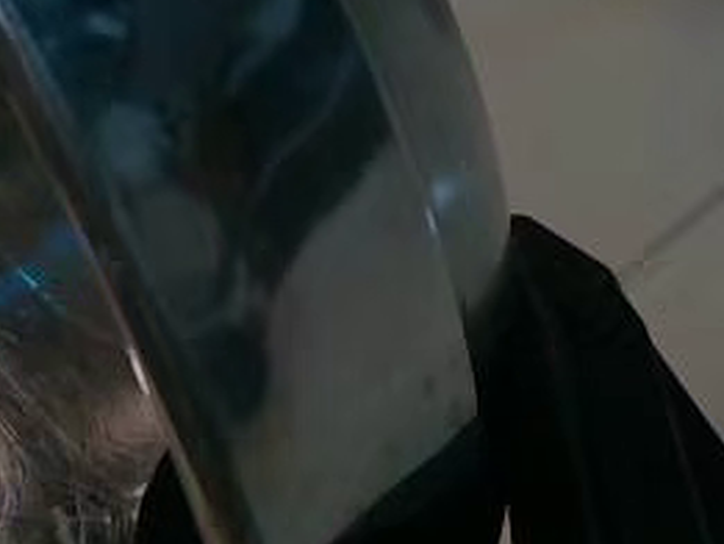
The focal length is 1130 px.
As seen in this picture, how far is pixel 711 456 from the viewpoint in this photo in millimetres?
76

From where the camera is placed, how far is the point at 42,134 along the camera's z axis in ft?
0.18

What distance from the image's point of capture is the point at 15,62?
0.06 metres

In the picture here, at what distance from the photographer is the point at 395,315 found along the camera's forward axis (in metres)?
0.07

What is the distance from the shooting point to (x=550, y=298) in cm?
8.3
